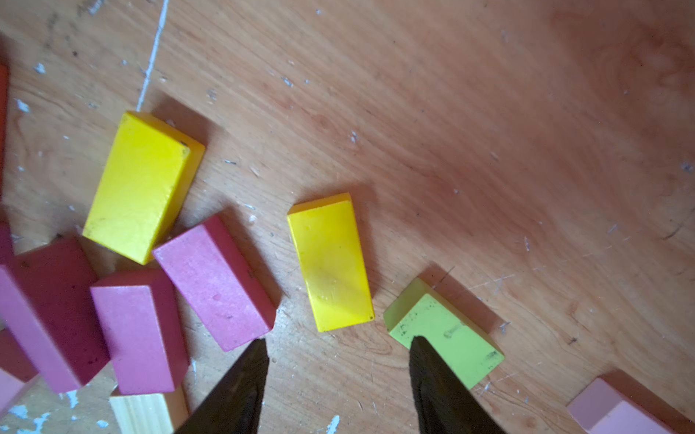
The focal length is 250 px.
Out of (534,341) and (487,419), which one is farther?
(534,341)

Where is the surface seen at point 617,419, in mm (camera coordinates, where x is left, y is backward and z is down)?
(-161, -154, 112)

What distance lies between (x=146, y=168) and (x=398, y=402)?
0.185 metres

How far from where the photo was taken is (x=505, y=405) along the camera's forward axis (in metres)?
0.167

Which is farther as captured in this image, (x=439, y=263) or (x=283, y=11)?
(x=439, y=263)

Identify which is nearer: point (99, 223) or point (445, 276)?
point (99, 223)

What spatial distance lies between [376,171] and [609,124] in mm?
117

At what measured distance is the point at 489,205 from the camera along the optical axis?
0.433ft

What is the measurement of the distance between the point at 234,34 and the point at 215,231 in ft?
0.271

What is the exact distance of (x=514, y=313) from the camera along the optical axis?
0.150m

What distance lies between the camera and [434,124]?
12.0 cm

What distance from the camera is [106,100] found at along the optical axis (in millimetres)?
109

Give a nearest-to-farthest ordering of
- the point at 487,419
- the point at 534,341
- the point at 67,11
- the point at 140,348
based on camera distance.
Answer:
the point at 487,419
the point at 67,11
the point at 140,348
the point at 534,341

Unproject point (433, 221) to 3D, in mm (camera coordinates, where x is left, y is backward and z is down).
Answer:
(-45, -133, 2)

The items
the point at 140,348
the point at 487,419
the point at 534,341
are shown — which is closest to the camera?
the point at 487,419

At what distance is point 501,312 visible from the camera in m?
0.149

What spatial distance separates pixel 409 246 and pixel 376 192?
34 millimetres

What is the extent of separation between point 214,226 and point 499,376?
7.42 inches

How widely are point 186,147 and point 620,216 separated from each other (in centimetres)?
21.9

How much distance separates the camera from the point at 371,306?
0.126 meters

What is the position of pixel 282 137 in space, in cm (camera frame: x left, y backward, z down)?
(3.1, -11.7, -3.6)

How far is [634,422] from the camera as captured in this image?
0.154 metres

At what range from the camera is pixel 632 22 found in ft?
0.375
